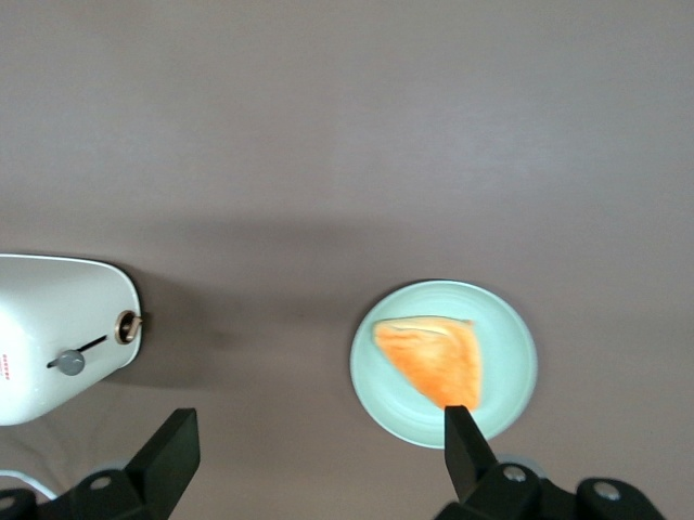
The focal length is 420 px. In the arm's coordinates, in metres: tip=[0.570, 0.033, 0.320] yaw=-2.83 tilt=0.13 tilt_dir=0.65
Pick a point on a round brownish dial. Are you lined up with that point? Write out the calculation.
Round brownish dial: pixel (129, 325)
Where the gripper would land: (381, 258)
Gap right in the picture ≈ -0.285 m
Gap up in the picture ≈ -0.070 m
Picture right, in the arm's axes = (cos(yaw), sin(yaw)) = (cos(-2.83), sin(-2.83)) = (-0.952, -0.307)
Picture up, in the arm's axes = (-sin(yaw), cos(yaw)) = (0.307, -0.952)
Move = gap right × picture right + gap up × picture up = -0.285 × (-0.952, -0.307) + (-0.070) × (0.307, -0.952) = (0.250, 0.154) m
Target = tip + move = (0.570, 0.033) + (0.250, 0.154) = (0.820, 0.187) m
Length of the move = √(0.250² + 0.154²) = 0.294 m
Lined up (within 0.02 m)? 0.294 ≥ 0.02, so no
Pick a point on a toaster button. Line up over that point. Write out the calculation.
Toaster button: pixel (72, 363)
Where the gripper would land: (381, 258)
Gap right in the picture ≈ -0.271 m
Gap up in the picture ≈ -0.071 m
Picture right, in the arm's axes = (cos(yaw), sin(yaw)) = (cos(-2.83), sin(-2.83)) = (-0.952, -0.307)
Picture up, in the arm's axes = (-sin(yaw), cos(yaw)) = (0.307, -0.952)
Move = gap right × picture right + gap up × picture up = -0.271 × (-0.952, -0.307) + (-0.071) × (0.307, -0.952) = (0.236, 0.151) m
Target = tip + move = (0.570, 0.033) + (0.236, 0.151) = (0.806, 0.184) m
Length of the move = √(0.236² + 0.151²) = 0.280 m
Lined up to begin with (within 0.02 m)? 0.280 ≥ 0.02, so no
